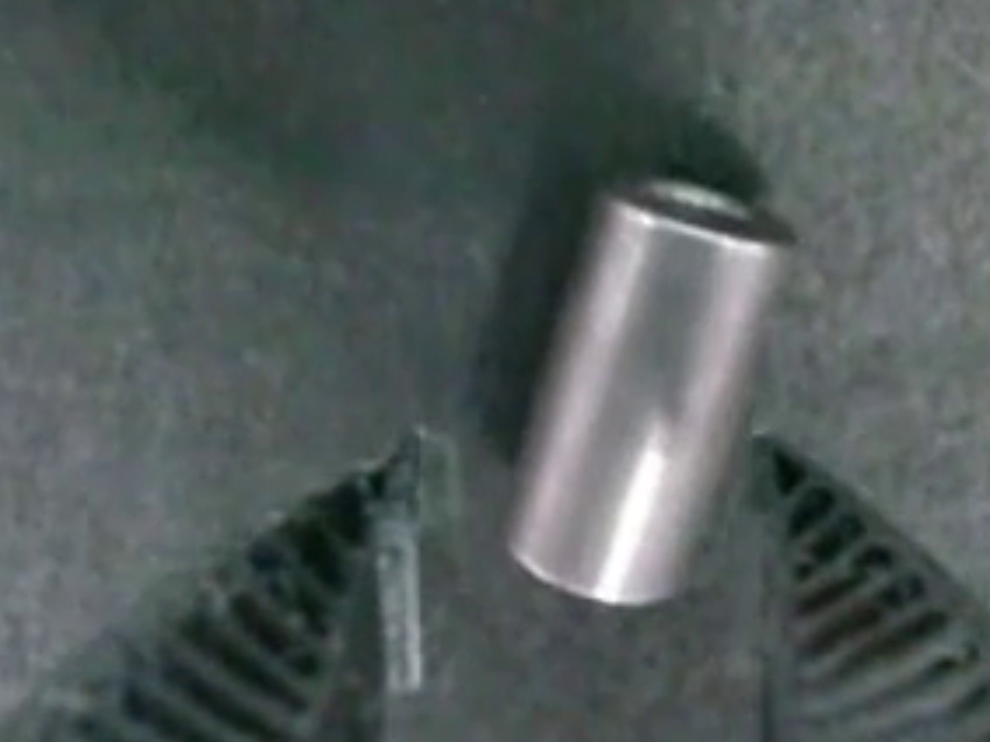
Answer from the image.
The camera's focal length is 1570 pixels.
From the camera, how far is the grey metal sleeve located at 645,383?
13.4 centimetres
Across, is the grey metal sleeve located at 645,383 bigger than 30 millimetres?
no
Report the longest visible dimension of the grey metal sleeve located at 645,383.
3.8 centimetres
